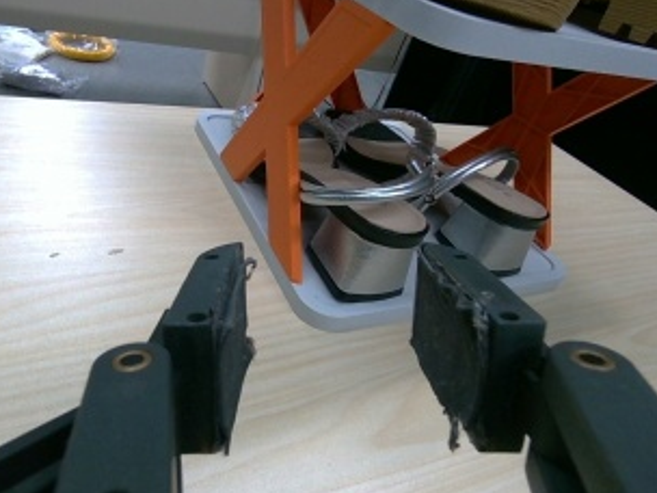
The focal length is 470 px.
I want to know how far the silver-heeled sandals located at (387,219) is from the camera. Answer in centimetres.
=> 26.3 cm.
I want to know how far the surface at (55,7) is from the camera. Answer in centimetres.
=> 127.6 cm.
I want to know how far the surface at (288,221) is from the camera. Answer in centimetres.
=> 27.5 cm.
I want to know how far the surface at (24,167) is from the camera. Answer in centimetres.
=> 30.3 cm.
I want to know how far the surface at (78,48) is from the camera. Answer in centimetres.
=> 195.1 cm.
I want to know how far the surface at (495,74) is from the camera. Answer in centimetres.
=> 140.4 cm.
